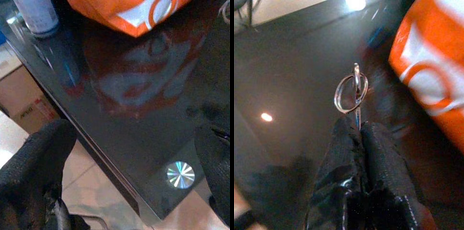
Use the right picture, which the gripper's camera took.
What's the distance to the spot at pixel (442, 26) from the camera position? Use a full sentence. The camera sees the spot at pixel (442, 26) at a depth of 17.5cm.
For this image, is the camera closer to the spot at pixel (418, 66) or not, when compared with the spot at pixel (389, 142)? No.
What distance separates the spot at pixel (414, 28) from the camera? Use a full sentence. The distance between the lens and the spot at pixel (414, 28) is 20.3cm.
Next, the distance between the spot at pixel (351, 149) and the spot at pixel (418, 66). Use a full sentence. Between the spot at pixel (351, 149) and the spot at pixel (418, 66), the distance is 16.9cm.
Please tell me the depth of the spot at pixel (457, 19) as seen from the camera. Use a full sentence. From the viewpoint of this photo, the spot at pixel (457, 19) is 16.2cm away.
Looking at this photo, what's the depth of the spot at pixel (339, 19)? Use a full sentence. The z-distance from the camera to the spot at pixel (339, 19) is 22.3cm.
